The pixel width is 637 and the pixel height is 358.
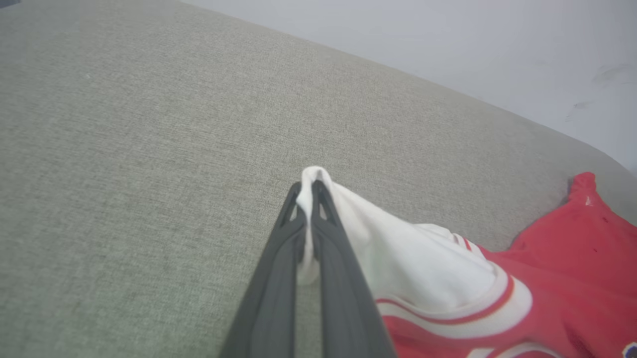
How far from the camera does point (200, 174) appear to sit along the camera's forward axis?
0.539 ft

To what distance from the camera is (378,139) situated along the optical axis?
0.789 ft

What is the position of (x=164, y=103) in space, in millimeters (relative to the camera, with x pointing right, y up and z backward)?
(-125, 56, -196)

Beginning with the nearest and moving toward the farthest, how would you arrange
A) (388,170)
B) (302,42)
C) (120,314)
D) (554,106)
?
(120,314)
(388,170)
(302,42)
(554,106)

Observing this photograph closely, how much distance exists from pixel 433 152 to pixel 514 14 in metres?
0.51

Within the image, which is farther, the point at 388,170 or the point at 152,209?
the point at 388,170

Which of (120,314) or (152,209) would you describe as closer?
(120,314)

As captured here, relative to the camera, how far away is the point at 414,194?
0.21m

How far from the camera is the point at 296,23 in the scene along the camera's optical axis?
0.55m

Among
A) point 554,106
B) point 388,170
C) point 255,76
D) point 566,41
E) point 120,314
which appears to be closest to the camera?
point 120,314

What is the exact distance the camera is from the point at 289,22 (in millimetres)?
549

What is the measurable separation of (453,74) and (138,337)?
2.403 feet

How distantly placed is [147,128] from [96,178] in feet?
0.16

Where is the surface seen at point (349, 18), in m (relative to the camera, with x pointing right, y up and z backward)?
(0.072, 0.341, -0.535)

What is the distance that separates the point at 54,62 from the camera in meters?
0.20

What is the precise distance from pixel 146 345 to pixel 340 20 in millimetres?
617

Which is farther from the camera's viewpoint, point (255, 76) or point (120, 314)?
point (255, 76)

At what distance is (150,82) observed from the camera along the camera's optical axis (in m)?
0.21

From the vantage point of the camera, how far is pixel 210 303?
0.411ft

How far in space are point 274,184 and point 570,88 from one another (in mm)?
841

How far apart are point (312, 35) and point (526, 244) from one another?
0.56 metres

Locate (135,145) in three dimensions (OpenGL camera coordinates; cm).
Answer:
(-12.6, 1.8, -16.4)

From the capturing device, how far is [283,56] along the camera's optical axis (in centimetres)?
30.7
